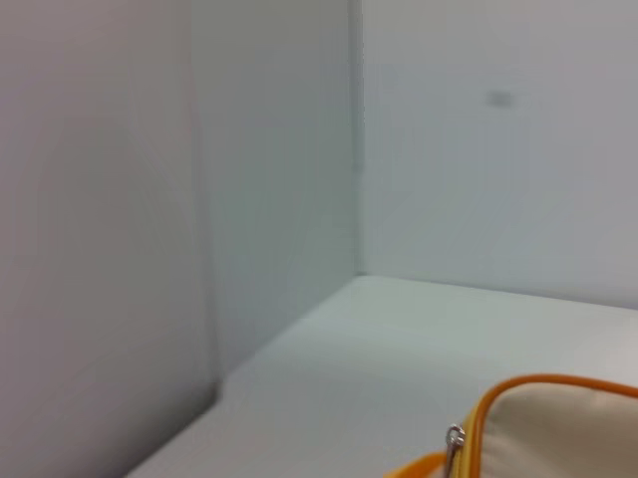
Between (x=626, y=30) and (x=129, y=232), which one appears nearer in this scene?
(x=129, y=232)

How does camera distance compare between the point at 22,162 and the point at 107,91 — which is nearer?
the point at 22,162

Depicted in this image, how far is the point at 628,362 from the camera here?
0.64 meters

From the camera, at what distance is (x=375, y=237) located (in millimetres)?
921

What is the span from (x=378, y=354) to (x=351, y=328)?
76mm

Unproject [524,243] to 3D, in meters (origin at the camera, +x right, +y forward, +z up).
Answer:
(0.291, 0.837, -0.002)

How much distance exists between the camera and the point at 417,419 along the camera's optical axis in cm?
52.7

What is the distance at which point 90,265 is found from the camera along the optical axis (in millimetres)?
491

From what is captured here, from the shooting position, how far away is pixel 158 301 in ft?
1.83

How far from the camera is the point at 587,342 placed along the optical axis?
0.69 m

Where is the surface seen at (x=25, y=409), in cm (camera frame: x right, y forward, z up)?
(-21.2, 45.4, -12.5)

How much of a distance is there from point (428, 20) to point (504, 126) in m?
0.18

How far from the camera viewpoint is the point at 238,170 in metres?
0.63

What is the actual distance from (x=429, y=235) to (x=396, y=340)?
24.6 cm

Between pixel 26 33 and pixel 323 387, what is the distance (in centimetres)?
38.6

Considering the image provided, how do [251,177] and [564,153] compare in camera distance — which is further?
[564,153]

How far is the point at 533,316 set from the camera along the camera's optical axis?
76.4cm
